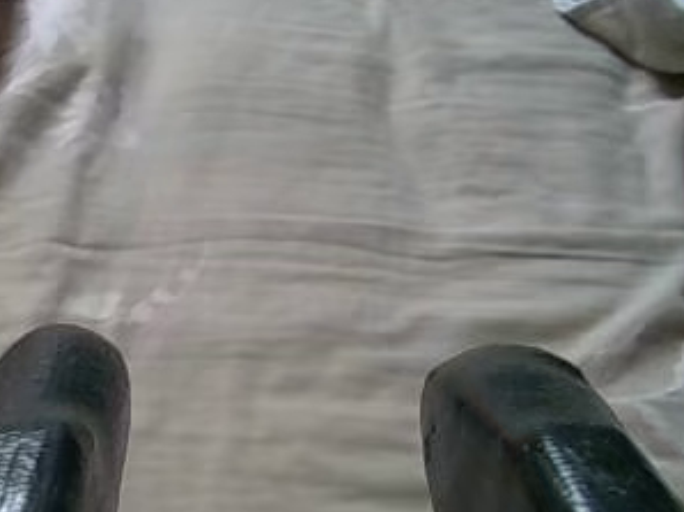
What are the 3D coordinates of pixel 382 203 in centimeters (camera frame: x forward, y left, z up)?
(49.0, -1.9, 2.6)

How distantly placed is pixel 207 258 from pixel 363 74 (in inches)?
6.66

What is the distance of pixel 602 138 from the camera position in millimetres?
543

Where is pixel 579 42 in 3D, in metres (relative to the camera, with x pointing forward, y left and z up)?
(0.597, -0.141, 0.128)

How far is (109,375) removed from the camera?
0.09m

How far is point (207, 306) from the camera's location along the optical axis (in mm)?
428

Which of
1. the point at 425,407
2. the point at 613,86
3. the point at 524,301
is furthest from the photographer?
the point at 613,86

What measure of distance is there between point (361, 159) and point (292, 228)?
67mm

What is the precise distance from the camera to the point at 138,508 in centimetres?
35.4

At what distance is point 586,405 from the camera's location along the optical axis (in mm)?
83

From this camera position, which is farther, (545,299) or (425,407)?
(545,299)

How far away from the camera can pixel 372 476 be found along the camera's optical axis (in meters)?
0.38

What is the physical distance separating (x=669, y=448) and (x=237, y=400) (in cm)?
18.5

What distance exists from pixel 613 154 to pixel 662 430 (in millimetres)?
177

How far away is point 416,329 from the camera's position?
1.428 feet

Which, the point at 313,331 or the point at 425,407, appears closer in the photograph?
the point at 425,407

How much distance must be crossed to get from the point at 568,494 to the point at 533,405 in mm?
13

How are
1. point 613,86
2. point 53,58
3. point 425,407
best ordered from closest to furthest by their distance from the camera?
1. point 425,407
2. point 53,58
3. point 613,86

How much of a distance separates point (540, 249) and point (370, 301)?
0.10m

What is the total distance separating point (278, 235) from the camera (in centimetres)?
46.3

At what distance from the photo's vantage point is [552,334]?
0.44 m

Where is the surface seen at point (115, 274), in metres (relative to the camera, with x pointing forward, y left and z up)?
(0.432, 0.108, -0.009)

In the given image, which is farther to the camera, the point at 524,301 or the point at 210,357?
the point at 524,301
